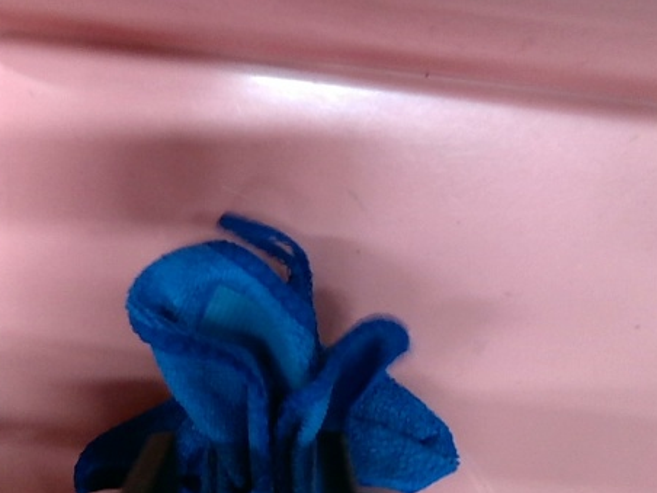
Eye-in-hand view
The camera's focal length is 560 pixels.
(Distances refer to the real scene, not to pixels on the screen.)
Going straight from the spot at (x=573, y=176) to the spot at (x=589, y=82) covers 3.6 cm.
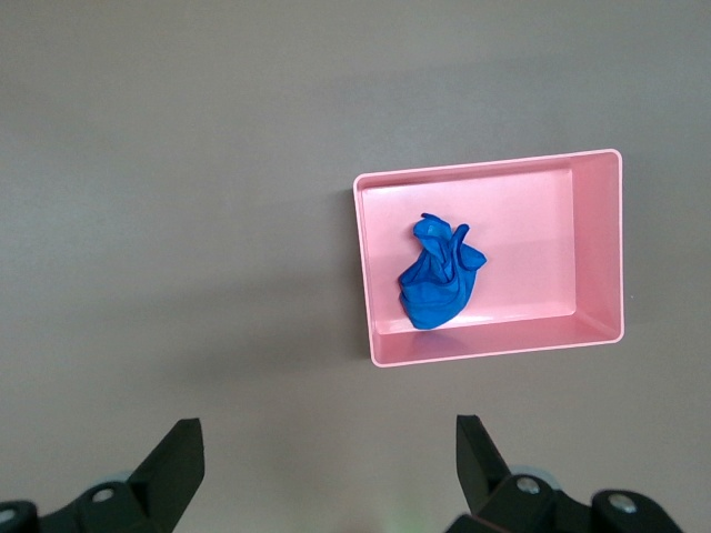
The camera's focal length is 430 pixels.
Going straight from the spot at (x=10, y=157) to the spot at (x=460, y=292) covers 66.1 cm.
